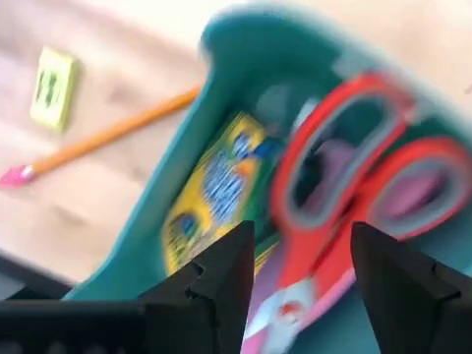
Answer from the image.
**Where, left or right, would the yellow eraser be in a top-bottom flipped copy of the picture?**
left

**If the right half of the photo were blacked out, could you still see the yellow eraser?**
yes

